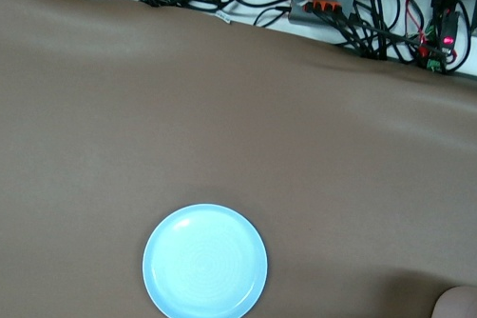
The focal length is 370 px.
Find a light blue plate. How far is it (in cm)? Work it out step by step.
Pixel: (203, 267)
Opposite edges: (143, 266), (267, 266)
Apparent size = 267 - 143 = 124 px
Real size ~ 18.6 cm
Distance from the camera = focal length * real size / apparent size = 370 * 18.6 / 124 = 55.5 cm
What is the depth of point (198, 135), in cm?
57.7
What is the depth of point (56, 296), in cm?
55.4
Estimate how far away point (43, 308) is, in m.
0.552
